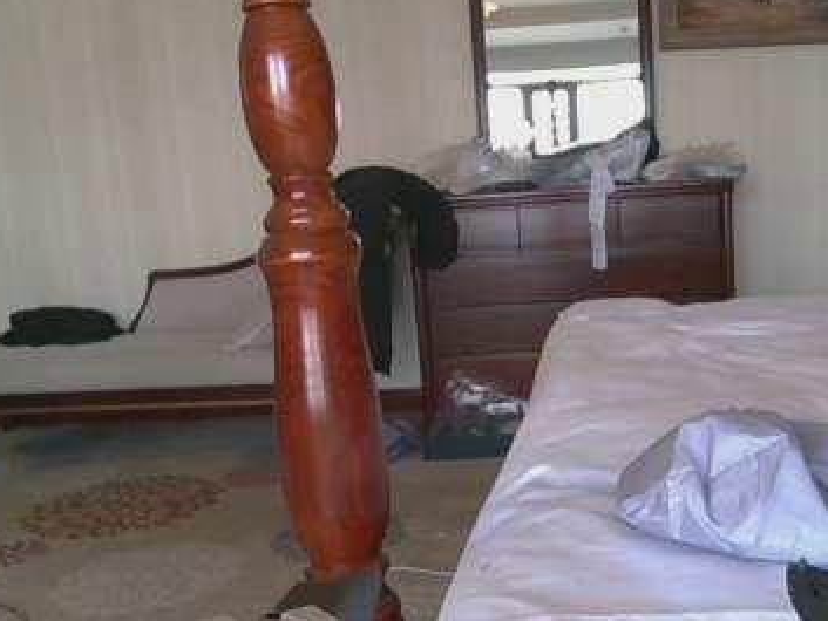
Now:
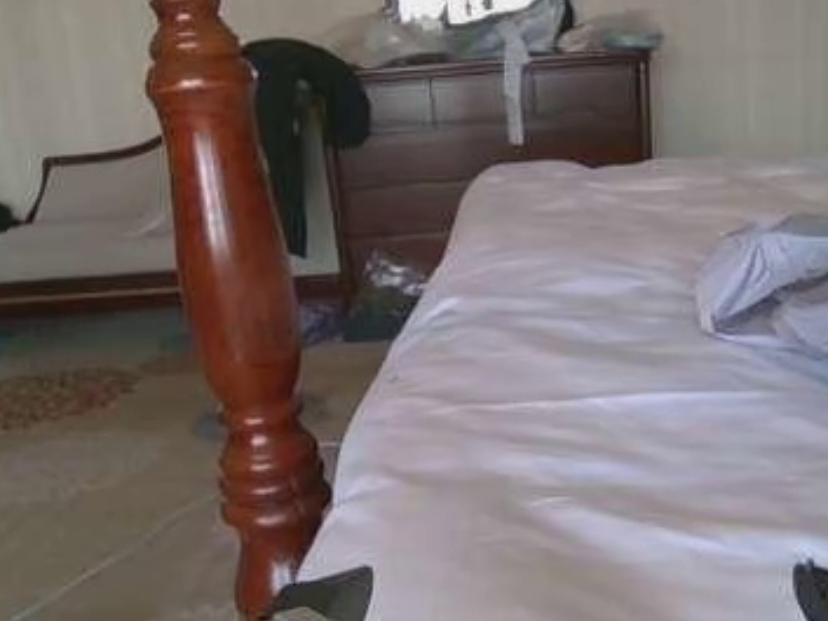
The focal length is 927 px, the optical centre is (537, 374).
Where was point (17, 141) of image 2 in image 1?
[127, 255]
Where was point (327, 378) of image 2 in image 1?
[406, 495]
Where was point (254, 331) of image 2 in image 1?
[346, 493]
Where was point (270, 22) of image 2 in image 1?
[367, 149]
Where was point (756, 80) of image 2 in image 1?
out of view
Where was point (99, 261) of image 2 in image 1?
[194, 373]
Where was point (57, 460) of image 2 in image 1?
[140, 572]
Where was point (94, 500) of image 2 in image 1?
[173, 616]
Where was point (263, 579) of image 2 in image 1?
out of view
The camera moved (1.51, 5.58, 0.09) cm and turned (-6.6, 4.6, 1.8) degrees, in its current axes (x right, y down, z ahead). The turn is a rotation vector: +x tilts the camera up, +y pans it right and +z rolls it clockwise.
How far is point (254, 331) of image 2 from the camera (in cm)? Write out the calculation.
Match in image 1: (346, 493)
Lens distortion: small
With the camera's turn undone = (346, 493) rotated by (6.6, -4.6, -1.8) degrees = (271, 394)
Parallax in y = 394 - 331 = 63 px
Pixels from centre = 394 - 374 = 20 px
Depth = (focal length * move down - pixels from centre * move ahead) / parallax = (927 * 5.58 - 20 * 0.09) / 63 = (5172.66 - 1.8) / 63 = 5170.86 / 63 = 82.1 cm
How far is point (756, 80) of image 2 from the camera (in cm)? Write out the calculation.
Match in image 1: out of view, so can't triangulate
Depth by eye: about 373.1 cm
